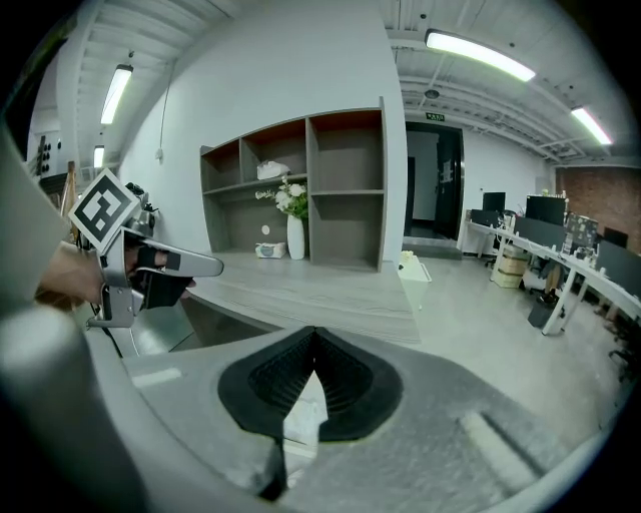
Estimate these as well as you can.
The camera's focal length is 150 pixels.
### Is the point at (211, 252) less than 50 cm out from the lens? Reply YES or NO.
NO.

### More than 110 cm between the camera and the point at (208, 151)? Reply YES or NO.
NO.

### Quick one: depth of the point at (447, 266)? Measure in centimeters. Number only.
218.5

### Find the distance between the point at (268, 231) and the camera. Measure in centimeters. Number only.
74.8

### How long would a straight line from the point at (225, 167) to the point at (208, 151) be? Measure in centimeters. Number only.
13.5

### How far is the point at (268, 231) to the point at (447, 266)? Measure in centimeters. Number only.
289.9

